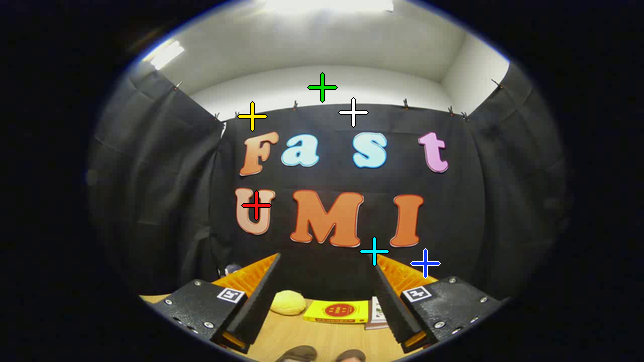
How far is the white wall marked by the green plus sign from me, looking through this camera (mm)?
Approximately 1483 mm.
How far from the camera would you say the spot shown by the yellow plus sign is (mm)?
Somewhere near 1202 mm.
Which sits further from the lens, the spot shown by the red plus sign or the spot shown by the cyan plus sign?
I'd go with the spot shown by the red plus sign.
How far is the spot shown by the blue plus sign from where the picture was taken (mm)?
Its depth is about 707 mm.
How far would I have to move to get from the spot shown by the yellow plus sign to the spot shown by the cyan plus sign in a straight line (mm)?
About 1478 mm, straight-line.
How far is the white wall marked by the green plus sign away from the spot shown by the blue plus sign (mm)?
About 1983 mm.
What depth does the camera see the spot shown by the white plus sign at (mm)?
1009 mm, roughly.
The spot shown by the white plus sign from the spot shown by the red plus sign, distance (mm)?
Straight line: 942 mm.
